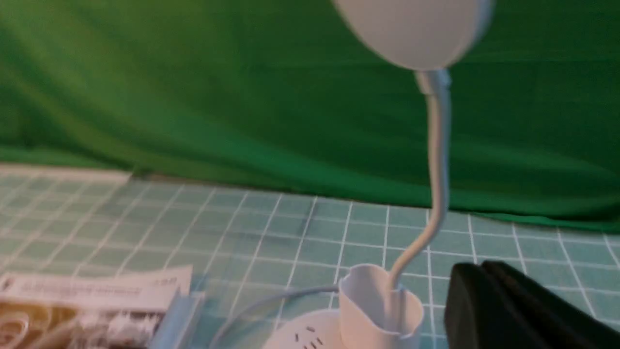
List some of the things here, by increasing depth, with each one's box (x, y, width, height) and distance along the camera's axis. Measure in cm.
1. white desk lamp: [241, 0, 251, 349], 17.4 cm
2. light blue plastic object: [149, 293, 55, 56], 37.6 cm
3. green curtain: [0, 0, 620, 232], 53.6 cm

